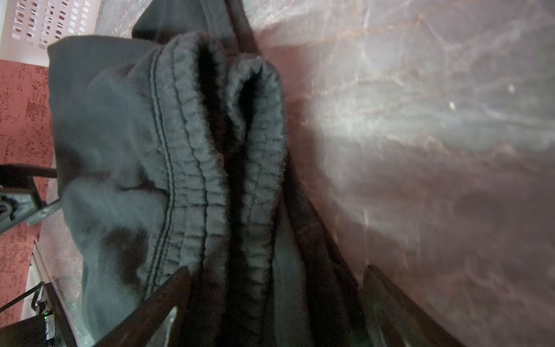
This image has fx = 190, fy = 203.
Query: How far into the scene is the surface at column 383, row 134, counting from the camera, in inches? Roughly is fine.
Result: About 4 inches.
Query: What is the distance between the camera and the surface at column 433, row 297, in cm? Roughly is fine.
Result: About 8 centimetres.
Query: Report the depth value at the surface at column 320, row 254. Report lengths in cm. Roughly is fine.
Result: About 10 centimetres.
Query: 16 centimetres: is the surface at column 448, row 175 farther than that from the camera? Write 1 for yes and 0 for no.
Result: 0
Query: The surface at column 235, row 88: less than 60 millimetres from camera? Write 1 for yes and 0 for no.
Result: 0
